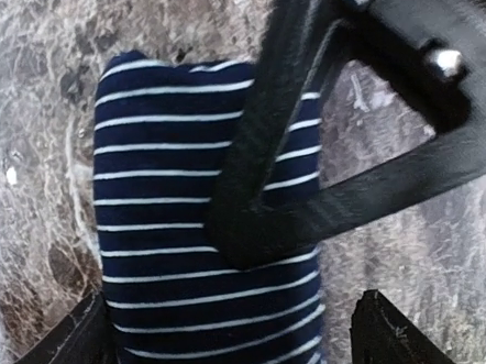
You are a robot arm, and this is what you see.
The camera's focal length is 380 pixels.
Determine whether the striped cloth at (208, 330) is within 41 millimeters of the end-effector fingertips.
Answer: Yes.
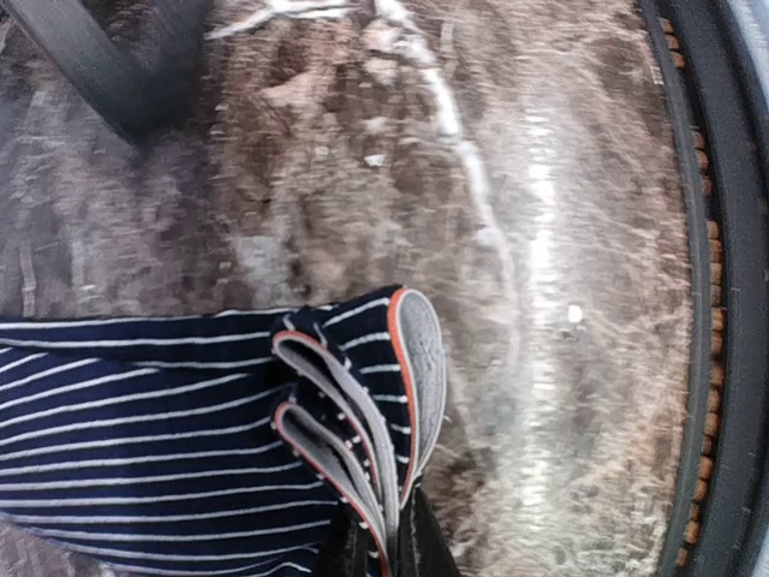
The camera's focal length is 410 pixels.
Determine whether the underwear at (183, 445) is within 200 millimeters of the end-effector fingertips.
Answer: Yes.
